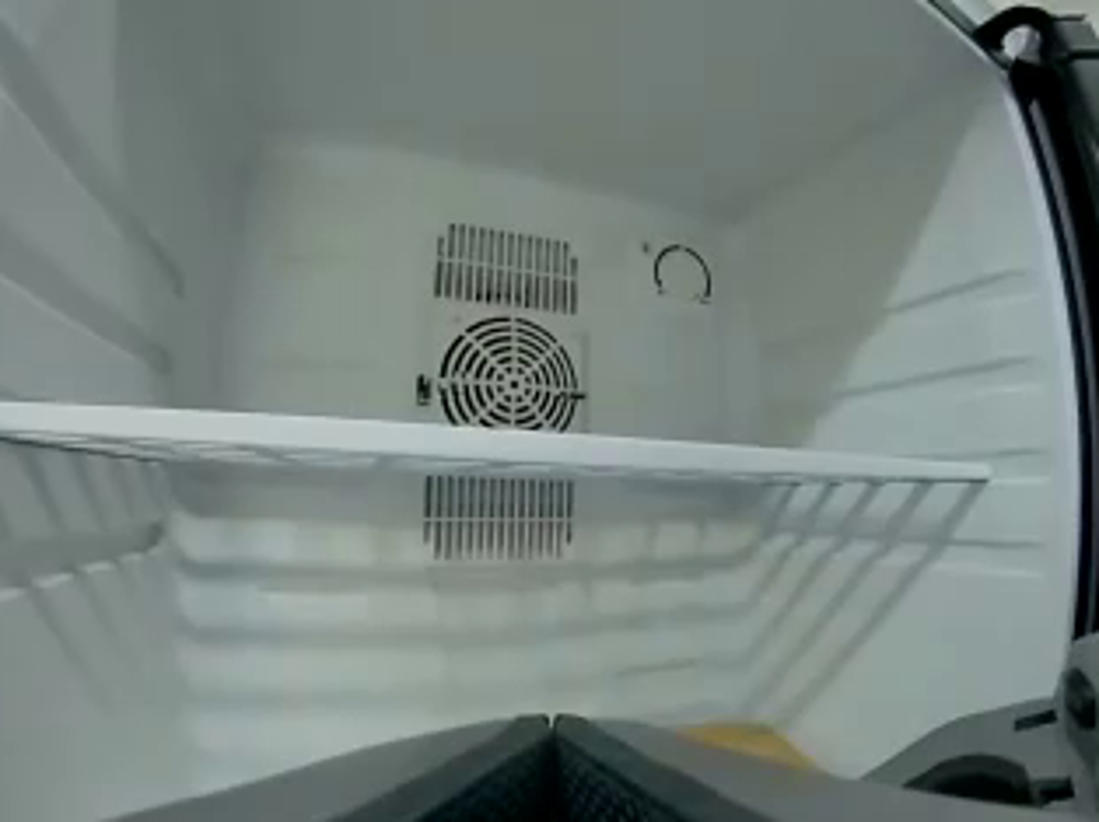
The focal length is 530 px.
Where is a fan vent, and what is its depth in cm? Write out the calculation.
Location: (509, 376)
Endpoints: (442, 369), (575, 376)
Size in the image = sqrt((575 - 442)^2 + (376 - 369)^2) = 133 px
Real size ≈ 8.1 cm
Distance from the camera = focal length * real size / size in the image = 530 * 8.1 / 133 = 32.3 cm
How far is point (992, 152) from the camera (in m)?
0.192
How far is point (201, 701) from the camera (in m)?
0.243
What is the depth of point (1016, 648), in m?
0.189
